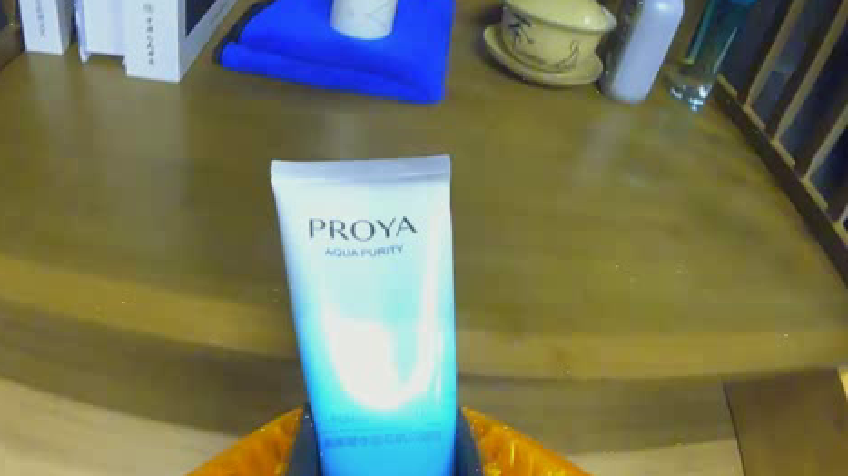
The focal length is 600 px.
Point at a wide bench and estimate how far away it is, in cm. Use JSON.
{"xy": [115, 200], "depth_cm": 25.1}
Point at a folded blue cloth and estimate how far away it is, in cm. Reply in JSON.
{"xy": [342, 44], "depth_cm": 35.6}
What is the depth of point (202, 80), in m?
0.344
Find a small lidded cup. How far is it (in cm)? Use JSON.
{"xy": [554, 22], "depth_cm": 35.6}
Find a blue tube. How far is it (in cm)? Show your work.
Position in the image: (369, 346)
Endpoints: (304, 374), (457, 370)
Apparent size = sqrt((457 - 304)**2 + (374 - 370)**2) = 153 px
Physical size ~ 3.3 cm
Distance = focal length * physical size / apparent size = 600 * 3.3 / 153 = 12.9 cm
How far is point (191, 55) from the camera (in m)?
0.354
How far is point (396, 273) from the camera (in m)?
0.121
